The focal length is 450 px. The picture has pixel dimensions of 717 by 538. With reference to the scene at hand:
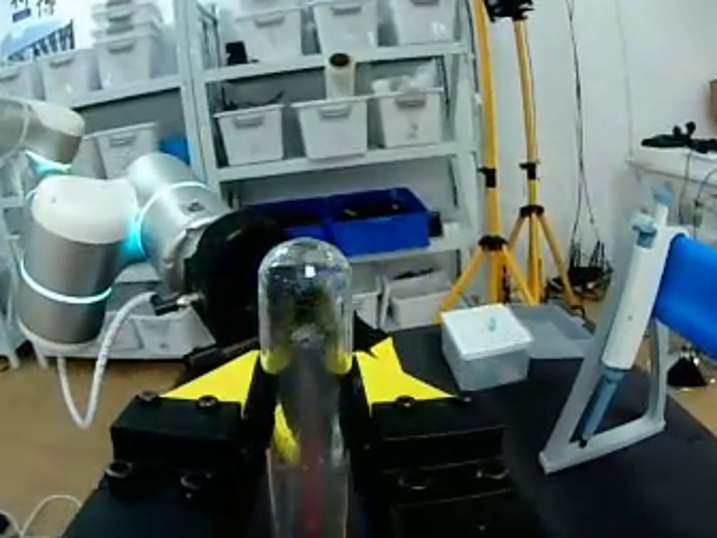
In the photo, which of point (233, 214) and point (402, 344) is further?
point (402, 344)

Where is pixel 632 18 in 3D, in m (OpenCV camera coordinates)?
(1.805, -1.466, 2.138)

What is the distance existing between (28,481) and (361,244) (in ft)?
5.52

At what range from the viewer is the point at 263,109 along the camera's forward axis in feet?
5.62

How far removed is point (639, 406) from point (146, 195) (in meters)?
0.64

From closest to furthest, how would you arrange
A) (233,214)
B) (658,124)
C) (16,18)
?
(233,214) < (16,18) < (658,124)

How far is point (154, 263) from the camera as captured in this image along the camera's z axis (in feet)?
1.24

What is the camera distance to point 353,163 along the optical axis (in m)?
1.79

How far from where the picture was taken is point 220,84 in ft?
6.52

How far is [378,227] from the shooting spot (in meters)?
1.83

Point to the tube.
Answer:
(308, 504)

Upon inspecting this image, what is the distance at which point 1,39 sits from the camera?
186.9 cm

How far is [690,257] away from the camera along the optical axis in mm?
280

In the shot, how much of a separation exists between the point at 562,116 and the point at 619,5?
2.911 ft

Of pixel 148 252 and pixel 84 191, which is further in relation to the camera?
pixel 148 252

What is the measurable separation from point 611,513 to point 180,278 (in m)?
0.47

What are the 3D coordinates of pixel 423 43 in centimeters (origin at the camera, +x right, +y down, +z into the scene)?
(28.4, -90.1, 165.8)

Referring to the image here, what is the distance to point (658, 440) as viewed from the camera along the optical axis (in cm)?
41.8
